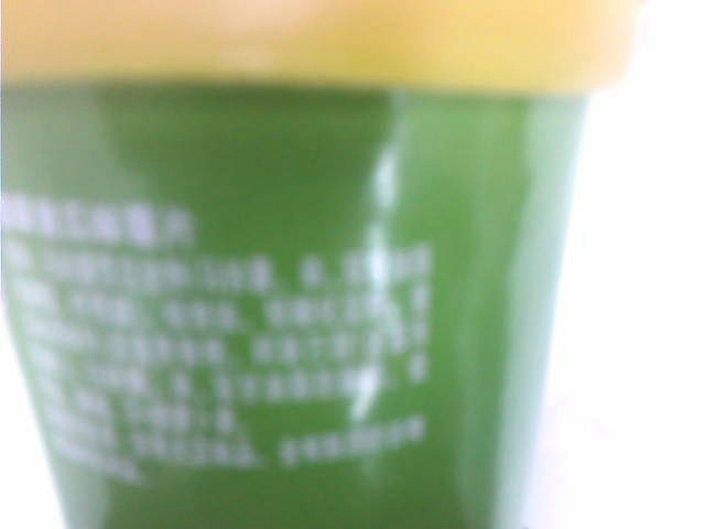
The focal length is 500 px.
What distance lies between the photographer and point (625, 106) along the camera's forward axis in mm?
94
